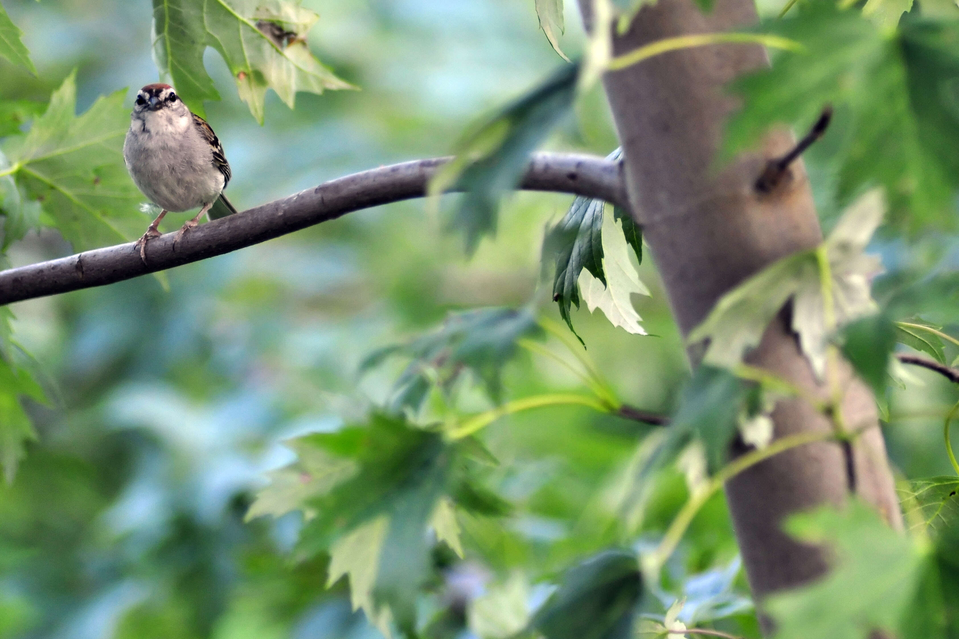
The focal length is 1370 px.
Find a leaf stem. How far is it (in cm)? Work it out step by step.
Position in the image: (720, 481)
Edges: (651, 567), (827, 430)
Size in pixels = √((827 - 651)² + (567 - 430)²) = 223 px
Actual size ≈ 8.7 cm
Distance from the camera = focal length × actual size / size in pixels = 1370 × 8.7 / 223 = 53.4 cm
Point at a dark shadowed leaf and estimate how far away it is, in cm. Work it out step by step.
Position in the image: (502, 154)
Edges: (451, 225), (571, 64)
Size in pixels = √((571 - 451)² + (225 - 64)²) = 201 px
Actual size ≈ 8.1 cm
Distance from the camera = focal length × actual size / size in pixels = 1370 × 8.1 / 201 = 55.2 cm
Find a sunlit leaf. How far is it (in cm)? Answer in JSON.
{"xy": [241, 4], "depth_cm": 80.2}
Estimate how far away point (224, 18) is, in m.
0.805
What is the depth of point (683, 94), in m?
0.590
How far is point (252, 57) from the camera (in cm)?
81.9
